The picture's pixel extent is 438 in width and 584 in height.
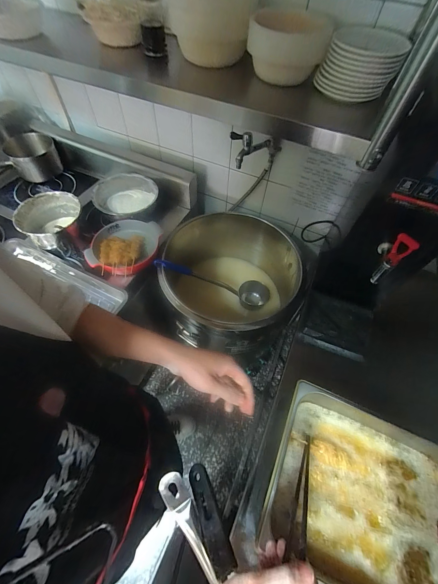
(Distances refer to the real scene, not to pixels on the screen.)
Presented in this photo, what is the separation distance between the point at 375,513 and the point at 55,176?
4.607ft

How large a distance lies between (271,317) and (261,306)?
284 mm

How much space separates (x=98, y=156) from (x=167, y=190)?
31.1cm

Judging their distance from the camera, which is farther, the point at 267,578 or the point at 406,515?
the point at 406,515

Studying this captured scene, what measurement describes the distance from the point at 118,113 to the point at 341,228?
3.023ft

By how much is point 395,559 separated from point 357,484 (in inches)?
4.01

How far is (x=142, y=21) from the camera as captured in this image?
1.917ft

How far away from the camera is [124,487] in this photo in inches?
15.20

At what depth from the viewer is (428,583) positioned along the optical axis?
0.405 meters

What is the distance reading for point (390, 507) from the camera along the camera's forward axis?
0.452 meters

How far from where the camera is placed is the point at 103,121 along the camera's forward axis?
0.995 metres

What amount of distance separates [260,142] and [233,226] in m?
0.364

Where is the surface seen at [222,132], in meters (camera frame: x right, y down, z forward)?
(0.012, -0.495, 0.786)

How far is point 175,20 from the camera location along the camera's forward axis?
549 mm

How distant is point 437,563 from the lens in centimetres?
41.6

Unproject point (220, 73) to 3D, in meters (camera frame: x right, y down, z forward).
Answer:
(0.004, -0.537, 0.621)

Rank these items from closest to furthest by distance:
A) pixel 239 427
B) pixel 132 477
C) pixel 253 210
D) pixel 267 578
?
pixel 267 578 → pixel 132 477 → pixel 253 210 → pixel 239 427

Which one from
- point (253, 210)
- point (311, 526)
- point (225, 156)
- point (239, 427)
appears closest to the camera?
point (311, 526)

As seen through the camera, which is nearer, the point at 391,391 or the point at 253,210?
the point at 391,391

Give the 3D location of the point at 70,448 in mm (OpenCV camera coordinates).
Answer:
(-162, 172, 285)

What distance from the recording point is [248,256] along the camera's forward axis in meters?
1.140

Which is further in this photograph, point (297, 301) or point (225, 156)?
point (225, 156)

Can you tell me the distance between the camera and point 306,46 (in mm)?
489
